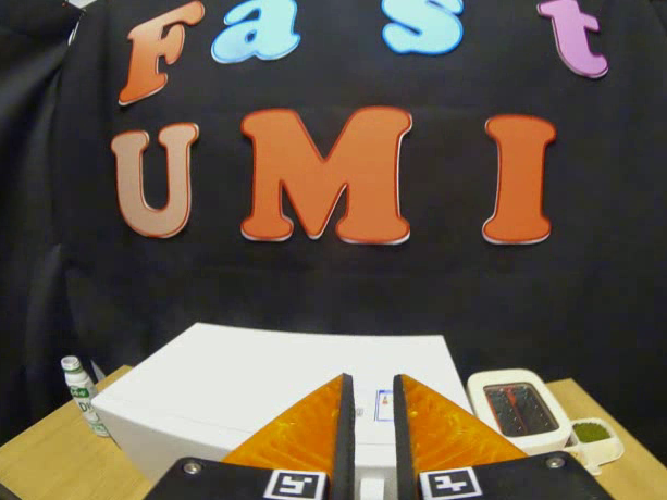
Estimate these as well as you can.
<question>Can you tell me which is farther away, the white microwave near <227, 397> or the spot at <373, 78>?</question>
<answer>spot at <373, 78></answer>
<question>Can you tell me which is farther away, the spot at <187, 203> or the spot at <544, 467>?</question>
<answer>spot at <187, 203></answer>
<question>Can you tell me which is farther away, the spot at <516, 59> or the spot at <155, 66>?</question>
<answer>spot at <155, 66></answer>
